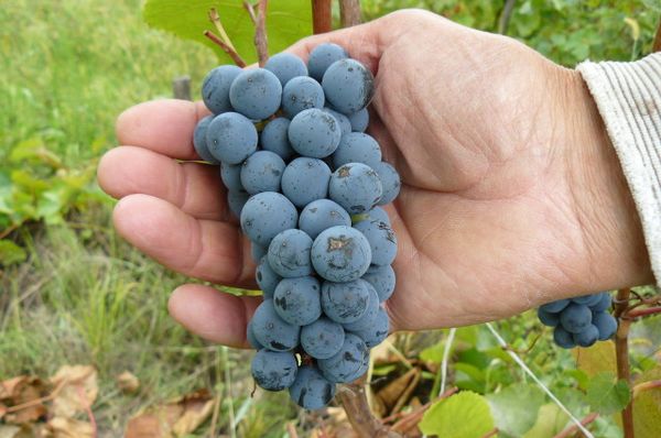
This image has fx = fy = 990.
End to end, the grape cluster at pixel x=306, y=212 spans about 10.0 centimetres.
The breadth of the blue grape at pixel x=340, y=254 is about 1.6 centimetres.
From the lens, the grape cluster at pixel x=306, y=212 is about 27.7 centimetres away.
